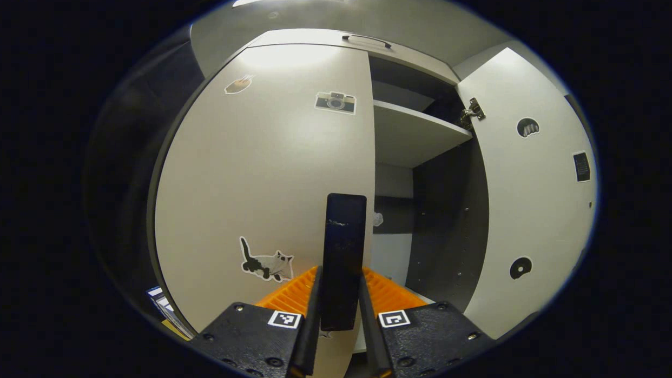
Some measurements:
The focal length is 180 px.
Of the shelves at (415, 137) and the spot at (334, 318), the one nearer the lens is the spot at (334, 318).
The distance from the camera to the spot at (437, 100) comes out to 36.1 centimeters.
The distance between the lens and the spot at (381, 152) is 43.0 centimeters.
